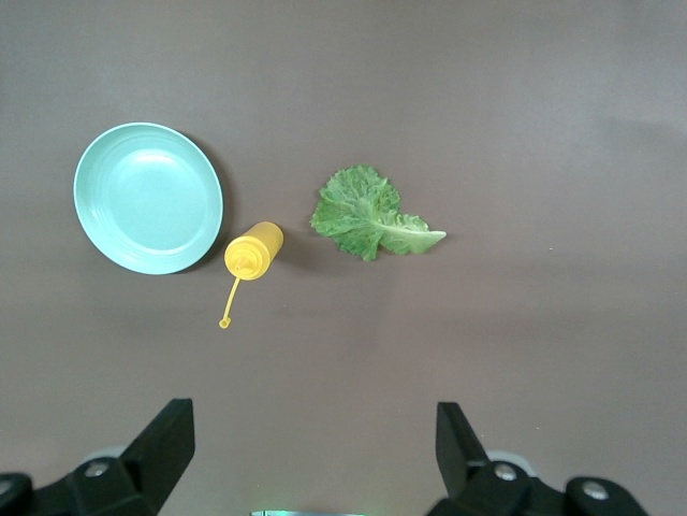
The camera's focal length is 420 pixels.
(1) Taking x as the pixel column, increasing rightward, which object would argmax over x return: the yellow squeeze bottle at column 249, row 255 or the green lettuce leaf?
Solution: the green lettuce leaf
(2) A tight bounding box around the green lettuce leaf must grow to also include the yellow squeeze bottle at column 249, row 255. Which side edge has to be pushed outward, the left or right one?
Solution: left
